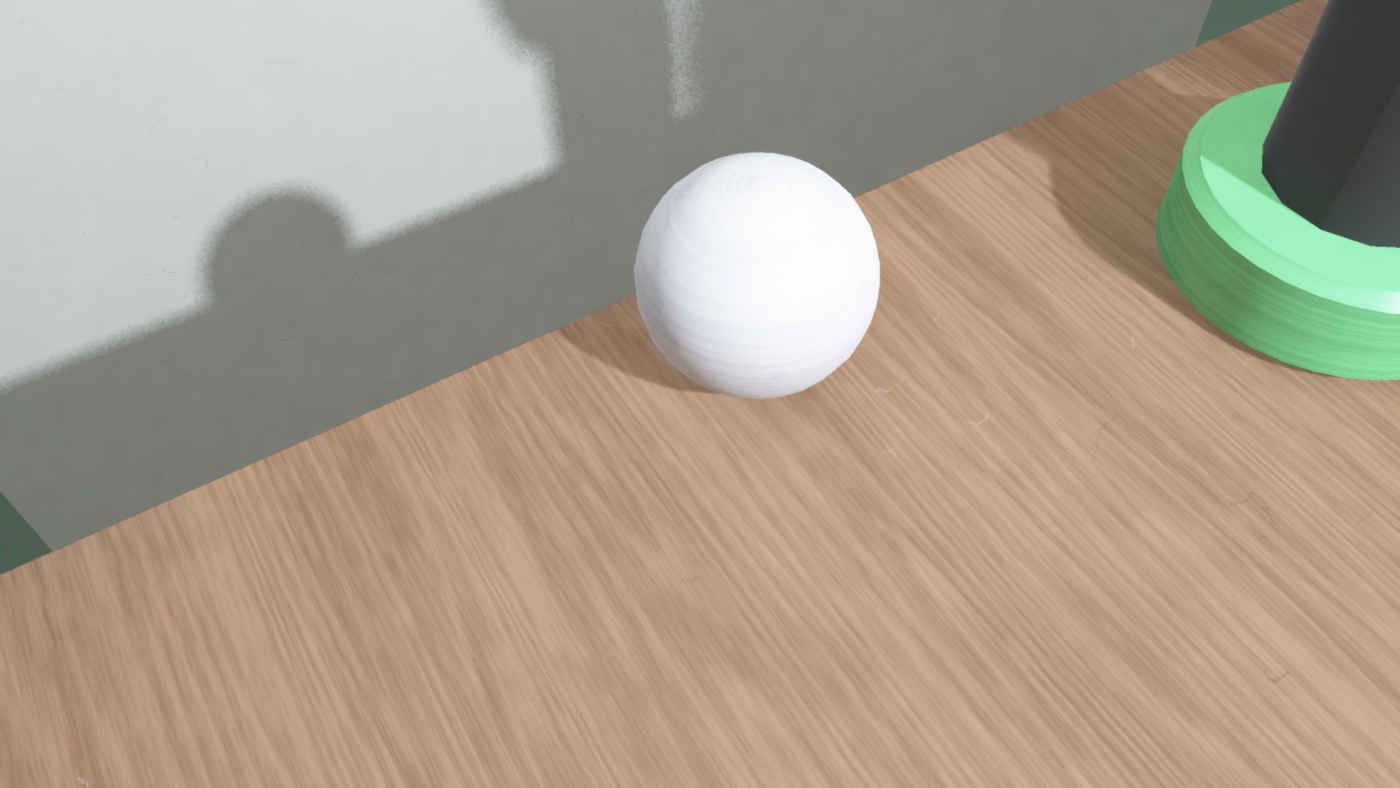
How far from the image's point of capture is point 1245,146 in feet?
1.131

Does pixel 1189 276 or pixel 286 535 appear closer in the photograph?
pixel 286 535

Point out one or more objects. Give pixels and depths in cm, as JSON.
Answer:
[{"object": "ball", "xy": [757, 275], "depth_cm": 28.3}]

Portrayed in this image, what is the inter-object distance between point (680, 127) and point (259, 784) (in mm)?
605

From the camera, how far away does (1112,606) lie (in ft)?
0.948

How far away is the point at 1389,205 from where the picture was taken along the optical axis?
307mm

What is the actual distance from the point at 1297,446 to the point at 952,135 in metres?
0.695

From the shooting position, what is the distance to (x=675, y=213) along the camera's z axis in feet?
0.968

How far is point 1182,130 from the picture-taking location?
40.4cm

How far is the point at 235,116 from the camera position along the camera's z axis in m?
0.617

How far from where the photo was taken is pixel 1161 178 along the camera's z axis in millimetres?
389

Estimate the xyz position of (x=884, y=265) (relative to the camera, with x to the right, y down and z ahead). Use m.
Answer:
(0.058, -0.041, 0.365)

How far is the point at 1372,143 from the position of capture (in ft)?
0.977

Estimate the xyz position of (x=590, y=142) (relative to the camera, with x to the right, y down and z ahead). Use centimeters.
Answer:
(-7.2, -16.6, 76.3)

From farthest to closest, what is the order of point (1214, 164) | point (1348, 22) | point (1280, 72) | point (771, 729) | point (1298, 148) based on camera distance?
point (1280, 72), point (1214, 164), point (1298, 148), point (1348, 22), point (771, 729)

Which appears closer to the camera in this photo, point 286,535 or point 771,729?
point 771,729

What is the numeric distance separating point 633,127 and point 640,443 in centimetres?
49.1

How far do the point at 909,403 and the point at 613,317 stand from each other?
0.305ft
